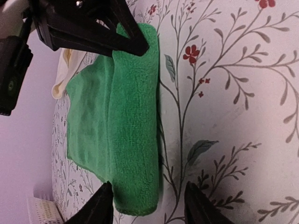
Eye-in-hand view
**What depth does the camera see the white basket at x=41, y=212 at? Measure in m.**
0.331 metres.

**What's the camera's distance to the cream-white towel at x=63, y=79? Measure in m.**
0.389 metres.

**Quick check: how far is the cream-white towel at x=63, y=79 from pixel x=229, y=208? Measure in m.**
0.445 metres.

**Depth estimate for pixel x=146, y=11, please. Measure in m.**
0.165 metres.

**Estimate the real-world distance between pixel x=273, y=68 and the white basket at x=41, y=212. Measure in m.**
0.573 metres.

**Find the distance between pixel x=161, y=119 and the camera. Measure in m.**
0.129 metres.

